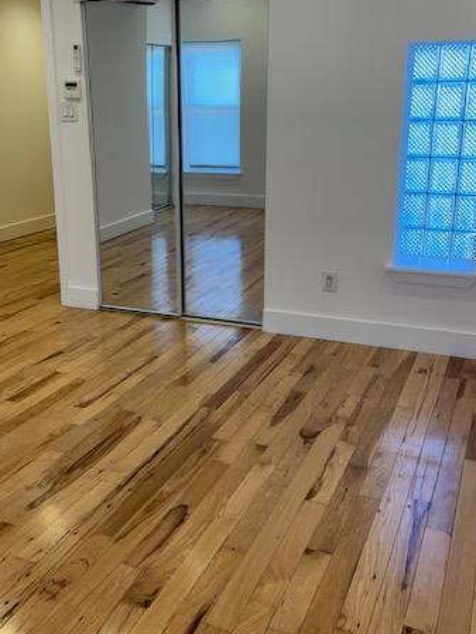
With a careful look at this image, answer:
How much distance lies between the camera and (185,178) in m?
4.11

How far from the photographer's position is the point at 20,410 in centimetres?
308

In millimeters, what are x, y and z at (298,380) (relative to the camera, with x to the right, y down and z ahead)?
(319, 332, 3445)

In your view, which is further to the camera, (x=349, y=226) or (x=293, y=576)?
(x=349, y=226)

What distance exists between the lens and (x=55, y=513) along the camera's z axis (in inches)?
91.9

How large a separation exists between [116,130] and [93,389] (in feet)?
6.24

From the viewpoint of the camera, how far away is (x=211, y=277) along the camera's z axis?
4628mm

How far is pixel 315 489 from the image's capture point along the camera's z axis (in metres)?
2.52

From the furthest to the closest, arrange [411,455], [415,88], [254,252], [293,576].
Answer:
[254,252] > [415,88] > [411,455] > [293,576]

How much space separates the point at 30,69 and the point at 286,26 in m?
4.01

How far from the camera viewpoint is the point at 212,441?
9.30ft

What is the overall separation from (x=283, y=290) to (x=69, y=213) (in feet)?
5.25

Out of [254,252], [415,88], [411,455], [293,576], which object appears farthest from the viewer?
[254,252]

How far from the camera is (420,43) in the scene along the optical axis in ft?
11.1

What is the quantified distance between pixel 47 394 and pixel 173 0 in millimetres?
2417

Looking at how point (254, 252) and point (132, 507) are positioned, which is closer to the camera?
point (132, 507)

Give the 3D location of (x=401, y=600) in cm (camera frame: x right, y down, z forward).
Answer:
(48, 84, 199)

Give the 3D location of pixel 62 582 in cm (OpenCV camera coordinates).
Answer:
(-54, 82, 201)

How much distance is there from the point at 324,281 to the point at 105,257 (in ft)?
5.30

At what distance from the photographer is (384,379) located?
3466mm

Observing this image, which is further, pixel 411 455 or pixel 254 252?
pixel 254 252

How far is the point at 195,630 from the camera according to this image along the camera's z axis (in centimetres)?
185

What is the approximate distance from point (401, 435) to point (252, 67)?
2.33 metres
